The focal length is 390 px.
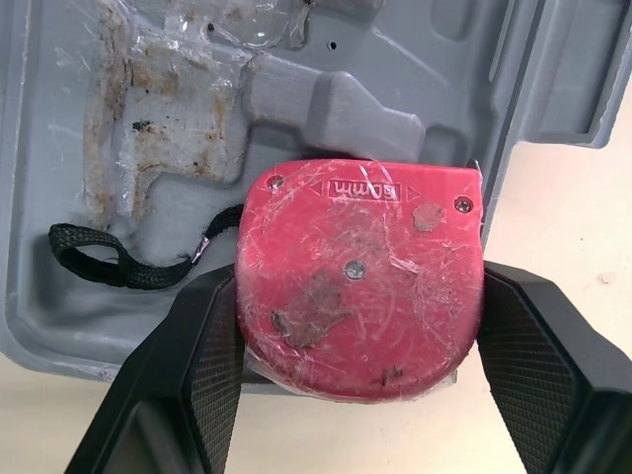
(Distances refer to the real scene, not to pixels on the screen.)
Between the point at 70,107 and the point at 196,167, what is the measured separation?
0.105ft

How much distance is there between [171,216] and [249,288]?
1.46 inches

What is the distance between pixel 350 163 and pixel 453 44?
5.7cm

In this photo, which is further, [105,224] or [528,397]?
[105,224]

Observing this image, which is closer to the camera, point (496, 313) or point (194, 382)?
point (194, 382)

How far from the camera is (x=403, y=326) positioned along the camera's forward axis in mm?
84

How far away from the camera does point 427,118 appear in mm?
118

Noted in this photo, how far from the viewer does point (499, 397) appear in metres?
0.087

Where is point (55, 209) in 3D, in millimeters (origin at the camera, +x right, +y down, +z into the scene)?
(-64, -6, 94)

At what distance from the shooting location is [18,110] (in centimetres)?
9.1

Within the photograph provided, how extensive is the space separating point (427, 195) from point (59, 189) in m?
0.089

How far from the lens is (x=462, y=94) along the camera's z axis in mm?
118

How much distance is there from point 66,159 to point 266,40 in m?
0.060

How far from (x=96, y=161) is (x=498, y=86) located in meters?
0.114

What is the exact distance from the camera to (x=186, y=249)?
10.9cm

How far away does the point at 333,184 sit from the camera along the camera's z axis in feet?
0.302

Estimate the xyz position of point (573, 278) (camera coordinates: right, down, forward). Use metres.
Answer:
(0.104, 0.017, 0.155)

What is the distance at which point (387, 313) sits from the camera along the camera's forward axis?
85mm

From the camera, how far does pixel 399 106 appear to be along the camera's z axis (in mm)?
116

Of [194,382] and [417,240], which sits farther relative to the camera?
[417,240]

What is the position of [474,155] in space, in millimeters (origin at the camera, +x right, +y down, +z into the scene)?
(49, -25, 119)
